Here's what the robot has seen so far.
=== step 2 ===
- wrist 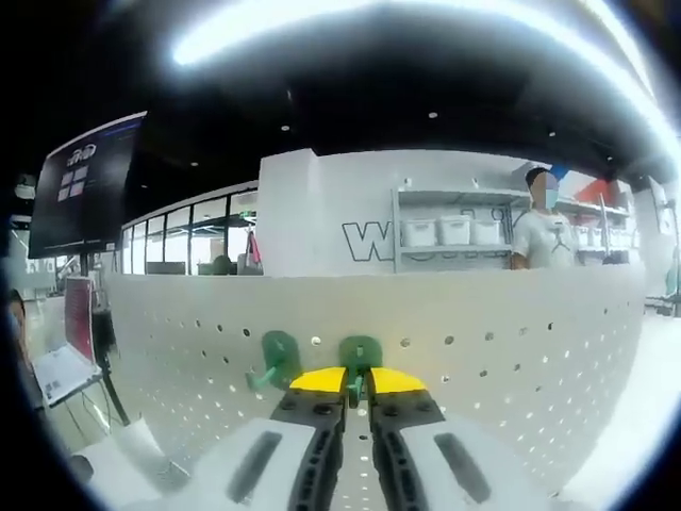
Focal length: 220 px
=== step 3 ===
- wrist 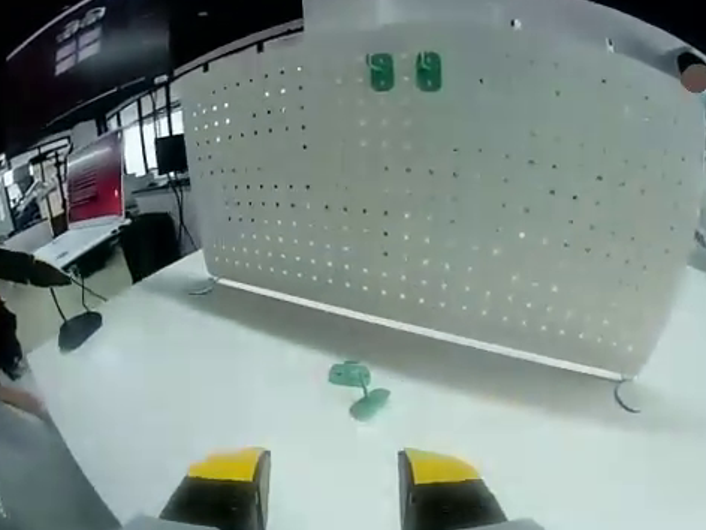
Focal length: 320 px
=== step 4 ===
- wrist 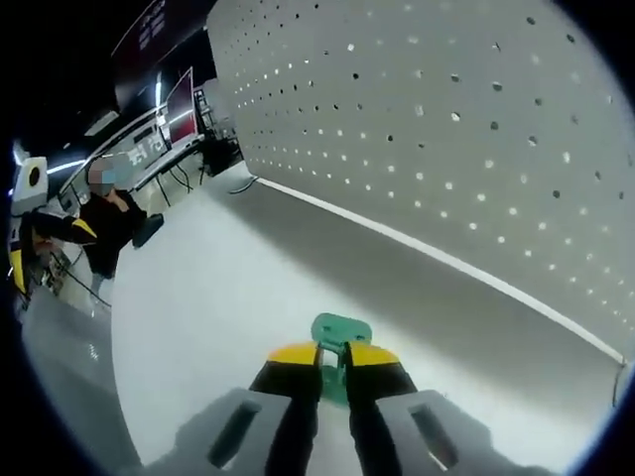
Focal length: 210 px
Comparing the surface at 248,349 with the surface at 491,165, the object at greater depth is the surface at 248,349.
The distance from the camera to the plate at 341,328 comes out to 14 cm.
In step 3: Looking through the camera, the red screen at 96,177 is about 61 cm away.
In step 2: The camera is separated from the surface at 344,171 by 269 cm.
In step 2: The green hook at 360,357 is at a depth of 12 cm.
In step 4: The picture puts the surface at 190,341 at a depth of 15 cm.
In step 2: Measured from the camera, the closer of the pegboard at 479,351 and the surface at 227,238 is the pegboard at 479,351.
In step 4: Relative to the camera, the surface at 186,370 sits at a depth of 13 cm.
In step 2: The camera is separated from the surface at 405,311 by 12 cm.
